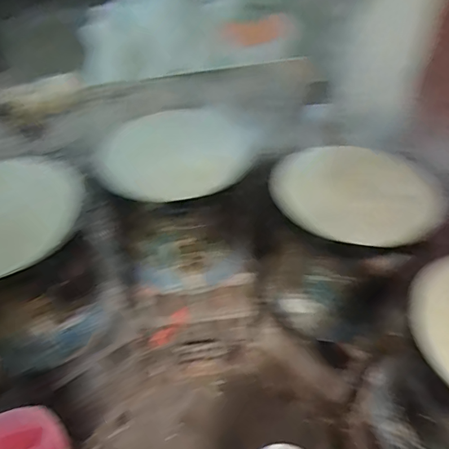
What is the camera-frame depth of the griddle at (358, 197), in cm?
102.4
